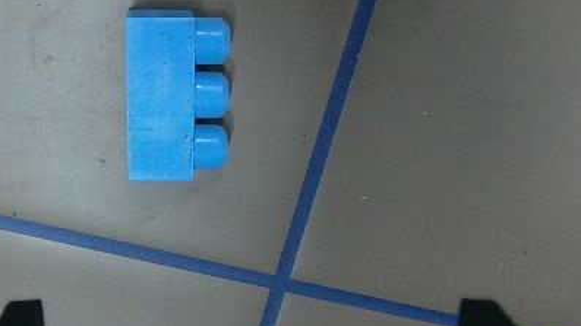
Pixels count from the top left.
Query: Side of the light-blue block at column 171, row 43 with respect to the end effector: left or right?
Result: left
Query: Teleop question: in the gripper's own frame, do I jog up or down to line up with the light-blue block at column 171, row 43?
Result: up
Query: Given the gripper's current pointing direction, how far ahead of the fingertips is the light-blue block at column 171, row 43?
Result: 0.211 meters
